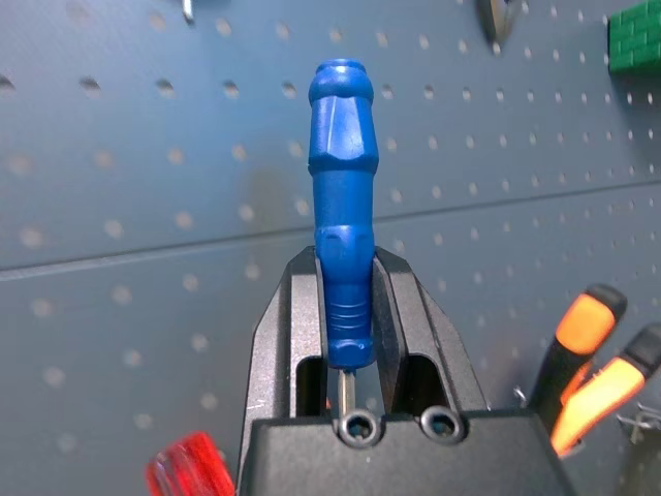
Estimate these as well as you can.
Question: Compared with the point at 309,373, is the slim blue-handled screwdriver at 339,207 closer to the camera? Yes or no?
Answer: no

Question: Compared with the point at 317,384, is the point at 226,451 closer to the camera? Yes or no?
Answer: no

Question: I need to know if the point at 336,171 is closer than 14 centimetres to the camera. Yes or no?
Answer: no

